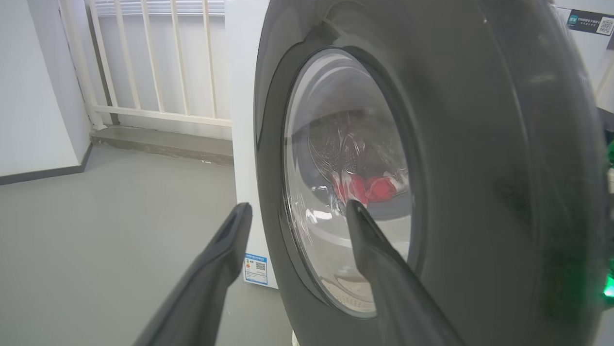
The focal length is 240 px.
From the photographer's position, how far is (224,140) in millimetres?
1581

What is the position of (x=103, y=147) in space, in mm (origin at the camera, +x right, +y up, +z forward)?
(-1449, 183, 1651)

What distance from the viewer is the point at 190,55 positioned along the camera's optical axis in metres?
1.342

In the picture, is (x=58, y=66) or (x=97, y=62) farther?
(x=97, y=62)

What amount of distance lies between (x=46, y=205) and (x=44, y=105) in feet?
1.673

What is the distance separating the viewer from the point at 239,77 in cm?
44.3

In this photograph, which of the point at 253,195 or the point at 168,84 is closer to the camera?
the point at 253,195

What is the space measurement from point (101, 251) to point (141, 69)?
1.135 m

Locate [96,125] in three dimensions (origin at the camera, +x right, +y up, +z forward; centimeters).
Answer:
(-151.3, 34.3, 166.6)

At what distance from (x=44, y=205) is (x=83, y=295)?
2.277ft

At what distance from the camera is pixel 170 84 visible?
1434mm

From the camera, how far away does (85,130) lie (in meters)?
1.508

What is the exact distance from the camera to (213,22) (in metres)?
1.247

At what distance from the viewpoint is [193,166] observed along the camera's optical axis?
1.423 m

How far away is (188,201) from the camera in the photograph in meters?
1.100

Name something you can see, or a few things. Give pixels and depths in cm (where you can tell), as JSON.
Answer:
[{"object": "window", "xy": [370, 186]}, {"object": "white railing", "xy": [156, 56], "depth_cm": 137.4}]

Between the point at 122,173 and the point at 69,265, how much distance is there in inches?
28.50

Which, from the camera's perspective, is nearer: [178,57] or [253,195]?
[253,195]
